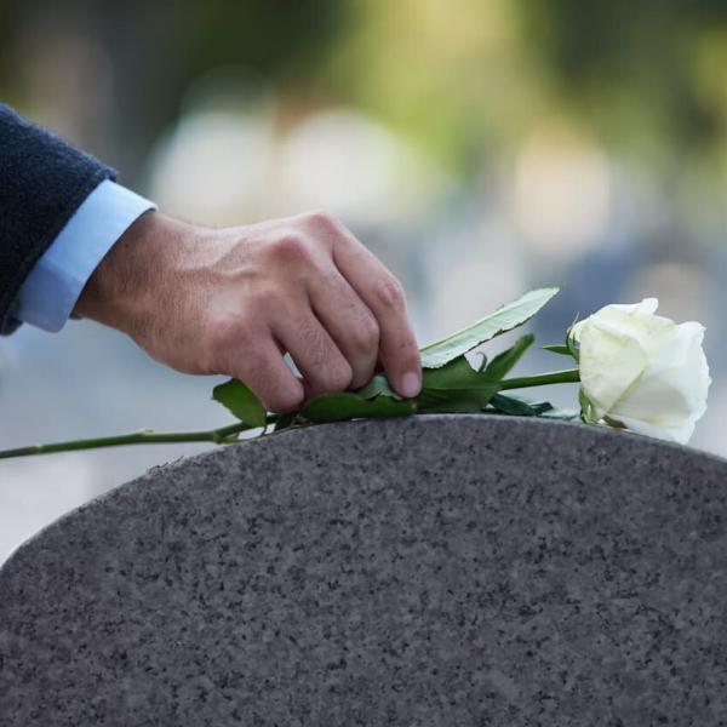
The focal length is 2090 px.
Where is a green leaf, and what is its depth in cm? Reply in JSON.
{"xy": [486, 328], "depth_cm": 90.8}
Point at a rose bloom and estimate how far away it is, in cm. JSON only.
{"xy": [642, 371], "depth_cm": 86.4}
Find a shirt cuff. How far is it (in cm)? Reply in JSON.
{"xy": [76, 255], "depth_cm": 91.3}
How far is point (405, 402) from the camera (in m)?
0.860
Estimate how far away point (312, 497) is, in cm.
85.7
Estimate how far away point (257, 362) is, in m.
0.864
